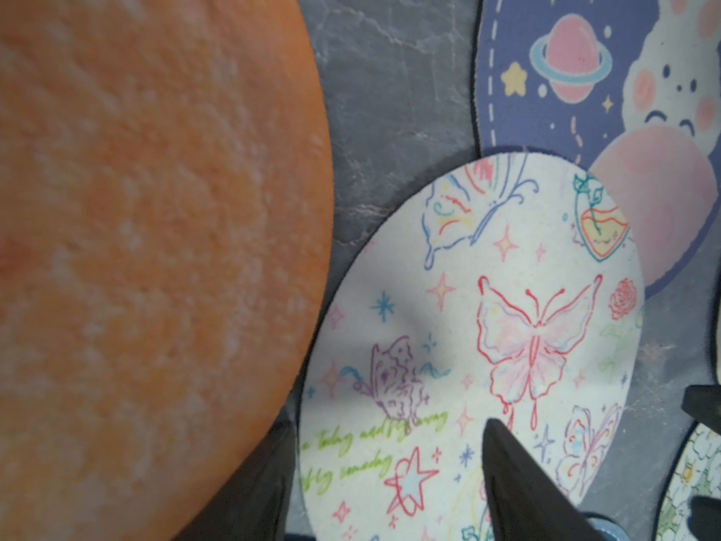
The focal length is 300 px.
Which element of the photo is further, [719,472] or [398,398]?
[719,472]

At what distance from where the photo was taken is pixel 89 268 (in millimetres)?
71

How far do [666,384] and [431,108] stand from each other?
8.19 inches

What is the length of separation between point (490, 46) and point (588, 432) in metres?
0.18

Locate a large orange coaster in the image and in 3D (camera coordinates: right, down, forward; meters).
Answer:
(108, 234), at (-0.055, -0.007, 0.071)

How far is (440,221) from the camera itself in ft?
0.33

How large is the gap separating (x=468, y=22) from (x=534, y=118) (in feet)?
0.13

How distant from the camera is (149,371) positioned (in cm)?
7.8

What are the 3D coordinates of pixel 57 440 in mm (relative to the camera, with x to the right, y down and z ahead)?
(-69, 36, 75)

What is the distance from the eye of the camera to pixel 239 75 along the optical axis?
73mm

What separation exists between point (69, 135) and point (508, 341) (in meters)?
0.14

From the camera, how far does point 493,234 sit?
0.356ft

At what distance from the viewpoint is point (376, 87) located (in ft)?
0.29

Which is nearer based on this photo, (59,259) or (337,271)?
(59,259)

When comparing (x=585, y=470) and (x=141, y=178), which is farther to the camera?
(x=585, y=470)

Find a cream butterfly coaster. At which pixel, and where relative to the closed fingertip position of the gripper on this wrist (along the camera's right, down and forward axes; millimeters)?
(484, 327), offset (43, -28, 21)

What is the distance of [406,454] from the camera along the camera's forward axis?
0.12 metres

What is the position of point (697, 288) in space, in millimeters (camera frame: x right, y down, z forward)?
(196, 10, 164)

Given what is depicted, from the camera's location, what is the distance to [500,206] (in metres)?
0.11
